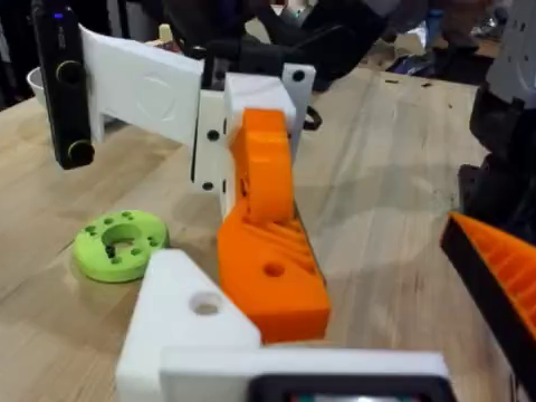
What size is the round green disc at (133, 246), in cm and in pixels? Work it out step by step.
Real span ≈ 8.6 cm
Endpoints: (74, 246), (166, 246)
Apparent span = 166 - 74 = 92 px
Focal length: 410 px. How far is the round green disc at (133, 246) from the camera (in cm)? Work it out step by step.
Distance from the camera = focal length · real span / apparent span = 410 · 8.6 / 92 = 38.3 cm
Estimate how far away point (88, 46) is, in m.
0.275
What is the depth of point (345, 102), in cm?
75.5
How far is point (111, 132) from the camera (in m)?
0.617
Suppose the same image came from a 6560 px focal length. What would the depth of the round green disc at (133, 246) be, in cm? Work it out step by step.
Distance from the camera = focal length · real span / apparent span = 6560 · 8.6 / 92 = 613.2 cm
